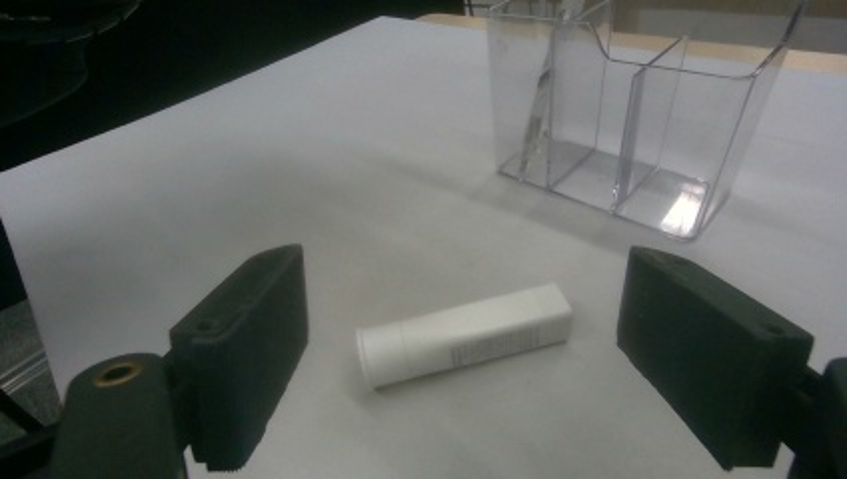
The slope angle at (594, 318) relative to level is 0°.
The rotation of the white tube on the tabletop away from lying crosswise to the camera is 13°.
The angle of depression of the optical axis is 41°.
